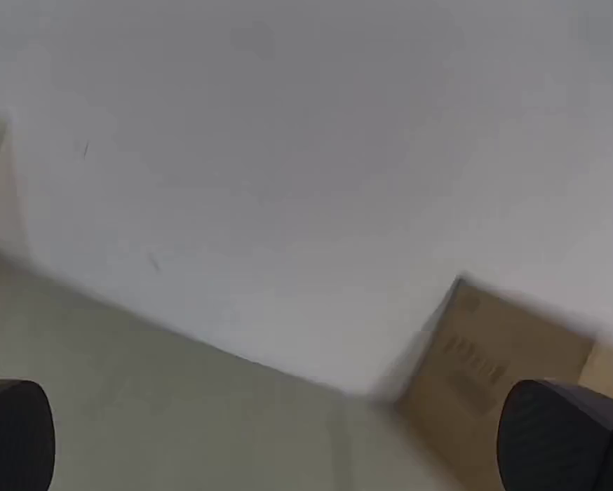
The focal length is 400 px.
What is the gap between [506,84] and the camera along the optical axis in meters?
1.196

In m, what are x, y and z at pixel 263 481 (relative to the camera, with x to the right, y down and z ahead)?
(-0.068, 0.418, 0.628)

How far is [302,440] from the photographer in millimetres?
836

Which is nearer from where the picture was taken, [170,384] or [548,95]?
[170,384]

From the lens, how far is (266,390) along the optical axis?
1.013 meters

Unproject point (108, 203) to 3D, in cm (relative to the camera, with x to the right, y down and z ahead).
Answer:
(-55.6, -10.8, 102.5)

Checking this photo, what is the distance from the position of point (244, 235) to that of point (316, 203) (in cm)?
22.5

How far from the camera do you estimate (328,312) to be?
1190 mm

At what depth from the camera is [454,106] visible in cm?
117.5

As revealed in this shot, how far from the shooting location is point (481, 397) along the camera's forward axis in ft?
3.232

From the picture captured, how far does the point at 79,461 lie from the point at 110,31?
109.0cm

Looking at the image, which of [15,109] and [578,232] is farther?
[578,232]

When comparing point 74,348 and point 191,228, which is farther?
point 191,228

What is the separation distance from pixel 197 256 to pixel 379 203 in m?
0.554

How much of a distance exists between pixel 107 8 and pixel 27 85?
33.9 centimetres

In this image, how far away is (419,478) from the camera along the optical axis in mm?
844

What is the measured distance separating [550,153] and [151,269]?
55.12 inches

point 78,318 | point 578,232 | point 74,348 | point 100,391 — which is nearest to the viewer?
point 100,391

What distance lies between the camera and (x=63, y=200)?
99.6 cm

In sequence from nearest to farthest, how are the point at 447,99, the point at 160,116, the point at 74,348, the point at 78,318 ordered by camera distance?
the point at 74,348 → the point at 78,318 → the point at 160,116 → the point at 447,99

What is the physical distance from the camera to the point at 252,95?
1060mm

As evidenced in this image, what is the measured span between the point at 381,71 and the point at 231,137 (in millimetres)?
498

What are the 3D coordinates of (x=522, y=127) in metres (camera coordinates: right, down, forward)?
(0.761, -0.390, 1.227)
